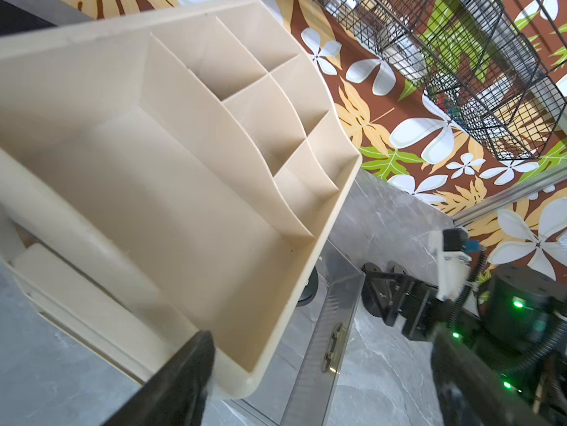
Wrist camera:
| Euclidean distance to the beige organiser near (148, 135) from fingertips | 16.4 cm. |
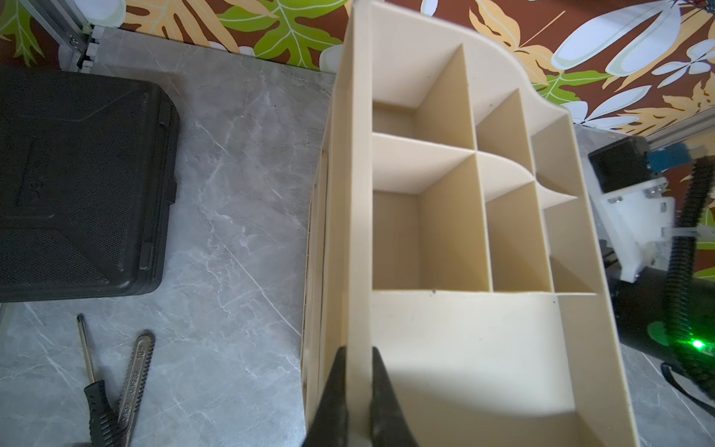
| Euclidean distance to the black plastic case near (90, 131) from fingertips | 36.2 cm. |
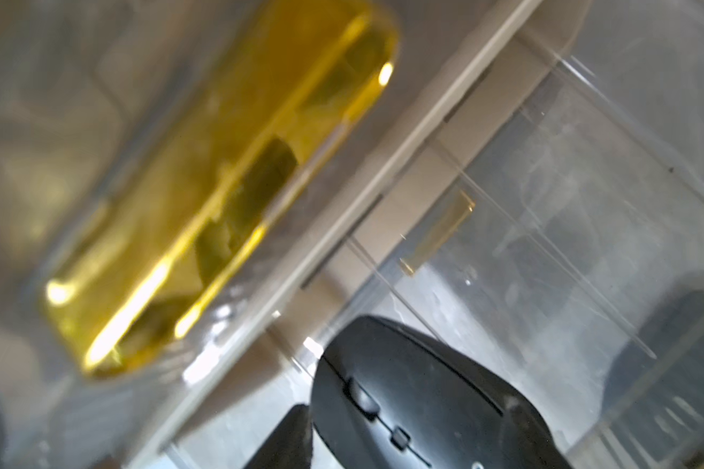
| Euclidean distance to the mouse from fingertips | 3.6 cm. |
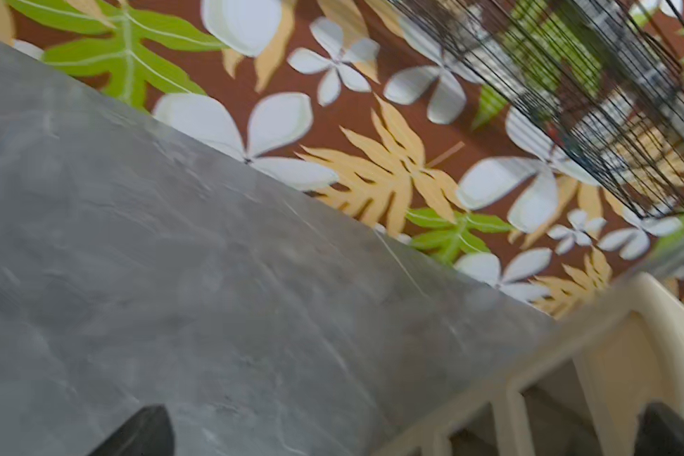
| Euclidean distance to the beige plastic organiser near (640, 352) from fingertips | 23.6 cm. |
